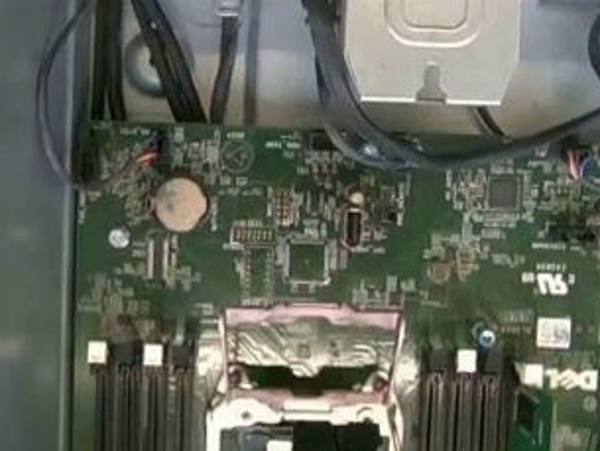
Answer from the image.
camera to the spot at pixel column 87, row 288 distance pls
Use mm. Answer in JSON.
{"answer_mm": 303}
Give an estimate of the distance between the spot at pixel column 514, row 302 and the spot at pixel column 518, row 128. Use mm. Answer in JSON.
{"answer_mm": 68}
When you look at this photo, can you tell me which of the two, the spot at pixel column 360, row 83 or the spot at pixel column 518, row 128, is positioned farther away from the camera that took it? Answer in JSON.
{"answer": "spot at pixel column 518, row 128"}
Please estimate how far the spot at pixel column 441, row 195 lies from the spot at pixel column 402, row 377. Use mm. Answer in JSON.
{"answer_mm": 71}
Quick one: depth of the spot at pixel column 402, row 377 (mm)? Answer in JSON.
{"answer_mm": 307}
